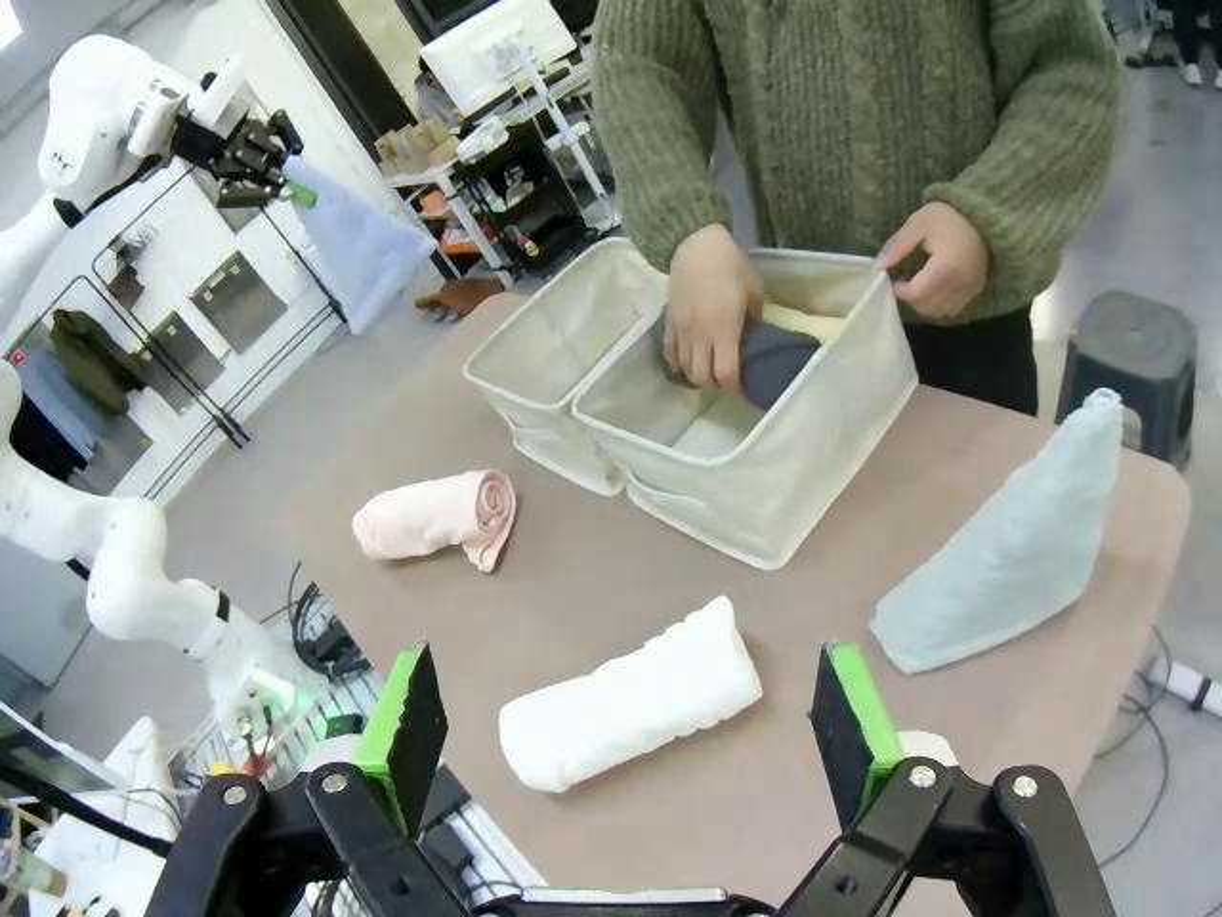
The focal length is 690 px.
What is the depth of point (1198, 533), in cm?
117.0
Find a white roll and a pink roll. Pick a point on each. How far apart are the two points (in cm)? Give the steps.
White roll: at (690, 679), depth ≈ 50.1 cm
Pink roll: at (468, 511), depth ≈ 76.3 cm
Difference across the image ≈ 24.5 cm
Depth difference = 76.3 - 50.1 = 26.2 cm
Distance = sqrt(difference across the image^2 + depth difference^2) = sqrt(24.5^2 + 26.2^2) = 35.9 cm
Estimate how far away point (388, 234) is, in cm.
67.3
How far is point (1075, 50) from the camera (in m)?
0.427
